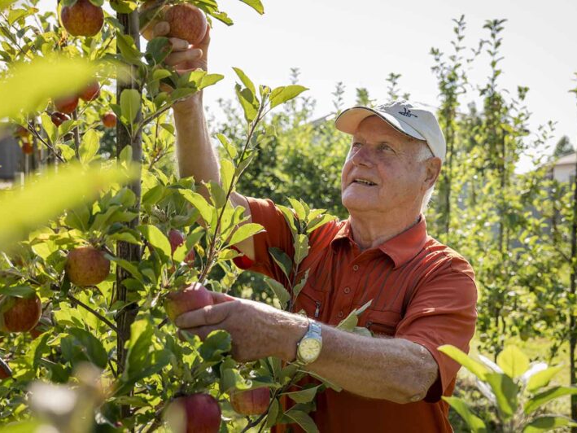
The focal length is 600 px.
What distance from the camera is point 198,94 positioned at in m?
1.85

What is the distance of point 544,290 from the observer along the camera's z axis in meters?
4.74

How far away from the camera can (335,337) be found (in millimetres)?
1397

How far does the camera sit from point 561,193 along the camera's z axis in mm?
5169

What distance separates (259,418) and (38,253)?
2.20 ft

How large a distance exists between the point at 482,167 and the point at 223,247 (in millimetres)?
5134

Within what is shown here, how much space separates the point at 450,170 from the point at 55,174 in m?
6.19

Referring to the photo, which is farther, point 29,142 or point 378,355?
point 29,142

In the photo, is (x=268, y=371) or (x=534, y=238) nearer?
(x=268, y=371)

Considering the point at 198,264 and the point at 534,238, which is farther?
the point at 534,238

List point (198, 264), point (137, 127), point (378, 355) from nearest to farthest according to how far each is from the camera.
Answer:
point (137, 127), point (378, 355), point (198, 264)

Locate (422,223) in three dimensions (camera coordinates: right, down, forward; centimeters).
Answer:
(53, 3, 237)

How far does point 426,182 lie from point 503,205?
9.82 ft

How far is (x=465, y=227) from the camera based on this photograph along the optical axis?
582cm

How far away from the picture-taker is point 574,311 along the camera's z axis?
442 centimetres

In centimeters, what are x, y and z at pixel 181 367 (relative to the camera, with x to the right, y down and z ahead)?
(-19, 26, 105)

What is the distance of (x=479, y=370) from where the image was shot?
0.69 m

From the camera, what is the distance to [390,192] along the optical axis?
90.5 inches

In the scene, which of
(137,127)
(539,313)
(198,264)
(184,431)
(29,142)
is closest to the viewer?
(184,431)

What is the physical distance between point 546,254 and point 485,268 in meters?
0.60

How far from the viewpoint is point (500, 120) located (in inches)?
230

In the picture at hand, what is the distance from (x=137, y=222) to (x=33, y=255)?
236 mm

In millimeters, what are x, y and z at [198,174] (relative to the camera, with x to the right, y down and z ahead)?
(-289, -134, 1923)
